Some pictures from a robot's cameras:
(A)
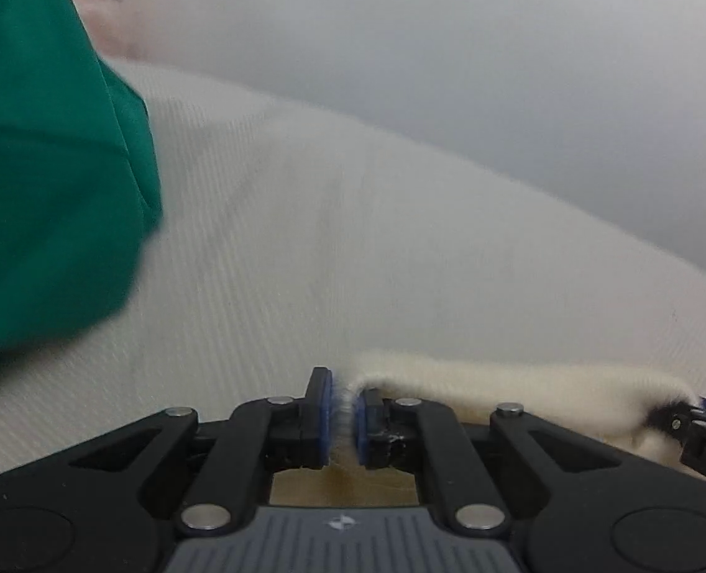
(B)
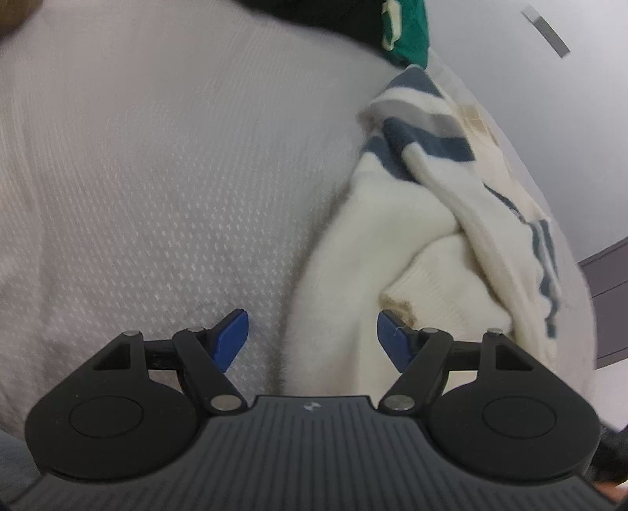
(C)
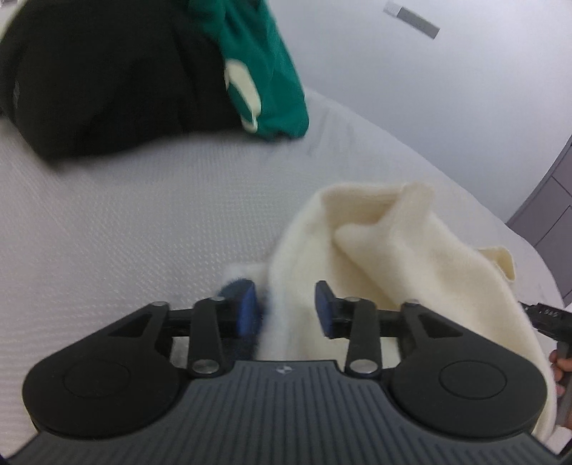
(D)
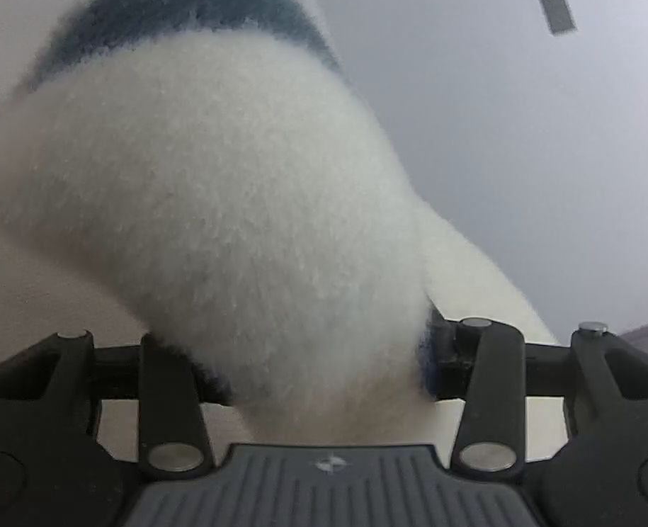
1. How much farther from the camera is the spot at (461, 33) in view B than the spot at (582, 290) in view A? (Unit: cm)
92.0 cm
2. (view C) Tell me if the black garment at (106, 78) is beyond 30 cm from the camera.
no
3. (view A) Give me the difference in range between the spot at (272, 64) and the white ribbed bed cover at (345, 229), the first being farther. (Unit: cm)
~98.7 cm
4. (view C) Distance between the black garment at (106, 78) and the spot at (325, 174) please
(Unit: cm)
~29.2 cm
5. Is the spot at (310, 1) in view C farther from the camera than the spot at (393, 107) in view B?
yes
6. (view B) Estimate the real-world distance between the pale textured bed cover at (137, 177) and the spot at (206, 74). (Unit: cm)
~14.0 cm
